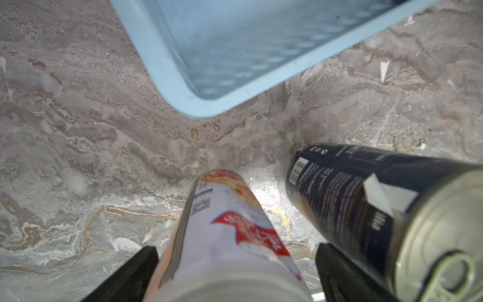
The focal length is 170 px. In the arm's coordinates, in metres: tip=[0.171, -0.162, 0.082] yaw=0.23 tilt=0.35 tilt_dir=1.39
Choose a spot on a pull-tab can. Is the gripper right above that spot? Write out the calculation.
Pull-tab can: at (366, 195)
Going straight down, the gripper lands at: (227, 197)
Offset right in the image ≈ 0.066 m
Offset up in the image ≈ 0.031 m
Image right, in the arm's axes = (cos(yaw), sin(yaw)) = (cos(0.23), sin(0.23)) = (0.974, 0.228)
Image up, in the arm's axes = (-sin(yaw), cos(yaw)) = (-0.228, 0.974)
Move = offset right × image right + offset up × image up = 0.066 × (0.974, 0.228) + 0.031 × (-0.228, 0.974) = (0.057, 0.045) m
New position = tip + move = (0.171, -0.162) + (0.057, 0.045) = (0.228, -0.117) m
Distance to move = √(0.057² + 0.045²) = 0.073 m
Lined up (within 0.02 m)? 0.073 ≥ 0.02, so no
